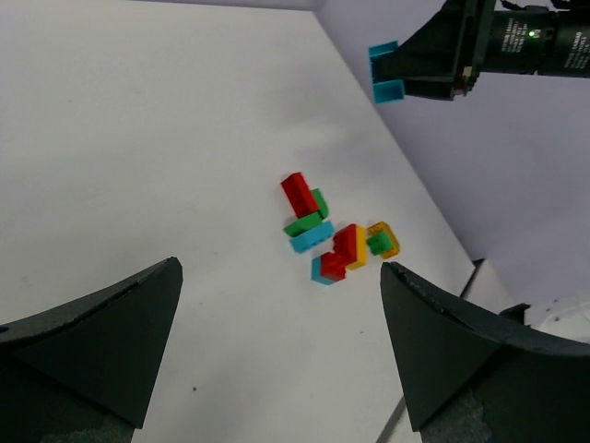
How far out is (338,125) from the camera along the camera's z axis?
0.708 meters

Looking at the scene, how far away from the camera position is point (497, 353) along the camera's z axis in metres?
0.065

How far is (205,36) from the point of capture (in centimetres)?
57.4

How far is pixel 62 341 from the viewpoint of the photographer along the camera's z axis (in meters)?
0.075

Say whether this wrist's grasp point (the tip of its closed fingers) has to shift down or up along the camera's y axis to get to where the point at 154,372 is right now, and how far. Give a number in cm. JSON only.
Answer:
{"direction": "down", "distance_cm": 3.4}

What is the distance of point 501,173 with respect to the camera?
75.0 cm

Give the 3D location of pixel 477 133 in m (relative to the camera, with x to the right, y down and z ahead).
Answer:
(0.384, -0.188, 0.746)

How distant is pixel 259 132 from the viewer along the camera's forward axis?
0.564m

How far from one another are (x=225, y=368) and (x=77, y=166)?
10.49 inches

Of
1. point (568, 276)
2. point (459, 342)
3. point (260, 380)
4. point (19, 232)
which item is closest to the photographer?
point (459, 342)

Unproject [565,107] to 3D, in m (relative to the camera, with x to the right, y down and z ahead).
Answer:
(0.491, -0.210, 0.644)

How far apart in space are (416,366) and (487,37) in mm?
338

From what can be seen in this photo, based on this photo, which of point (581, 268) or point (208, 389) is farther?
point (581, 268)

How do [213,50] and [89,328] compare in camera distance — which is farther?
[213,50]

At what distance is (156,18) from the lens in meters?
0.526

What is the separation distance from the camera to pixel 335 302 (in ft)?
1.709

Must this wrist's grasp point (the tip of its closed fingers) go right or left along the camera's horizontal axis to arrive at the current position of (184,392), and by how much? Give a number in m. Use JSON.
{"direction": "left", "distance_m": 0.102}

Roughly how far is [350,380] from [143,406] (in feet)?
1.373

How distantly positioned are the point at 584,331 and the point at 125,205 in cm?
60.4

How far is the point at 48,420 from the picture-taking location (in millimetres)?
73

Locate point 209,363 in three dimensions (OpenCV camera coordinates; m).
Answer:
(-0.089, 0.148, 0.382)

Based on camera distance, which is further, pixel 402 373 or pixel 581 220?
pixel 581 220

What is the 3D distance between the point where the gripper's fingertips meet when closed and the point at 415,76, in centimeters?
29.1

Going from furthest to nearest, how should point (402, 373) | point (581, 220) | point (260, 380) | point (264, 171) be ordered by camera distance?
point (581, 220)
point (264, 171)
point (260, 380)
point (402, 373)

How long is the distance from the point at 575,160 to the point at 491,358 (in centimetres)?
78.8

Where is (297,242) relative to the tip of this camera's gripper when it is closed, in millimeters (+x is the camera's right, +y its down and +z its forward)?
(11, 8, 356)

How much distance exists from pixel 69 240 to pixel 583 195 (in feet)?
2.763
